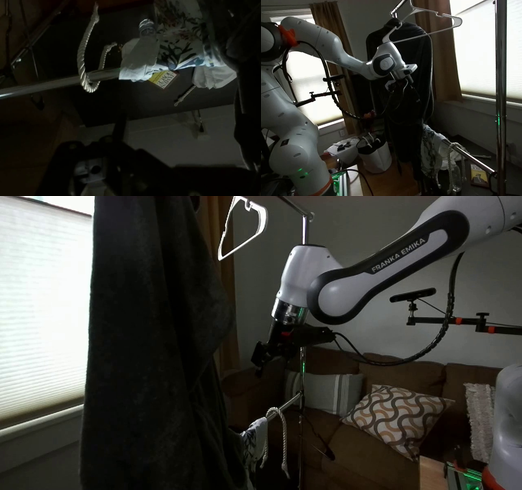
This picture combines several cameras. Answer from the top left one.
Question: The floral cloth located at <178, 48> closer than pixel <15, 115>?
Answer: Yep.

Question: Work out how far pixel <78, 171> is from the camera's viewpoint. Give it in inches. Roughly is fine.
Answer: 4 in.

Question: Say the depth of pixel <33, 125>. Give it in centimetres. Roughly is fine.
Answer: 110 cm.

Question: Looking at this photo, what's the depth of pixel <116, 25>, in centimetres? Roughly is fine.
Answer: 73 cm.

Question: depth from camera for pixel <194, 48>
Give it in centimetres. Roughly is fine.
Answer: 36 cm.

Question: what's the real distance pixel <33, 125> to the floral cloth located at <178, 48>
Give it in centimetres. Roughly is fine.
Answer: 97 cm.

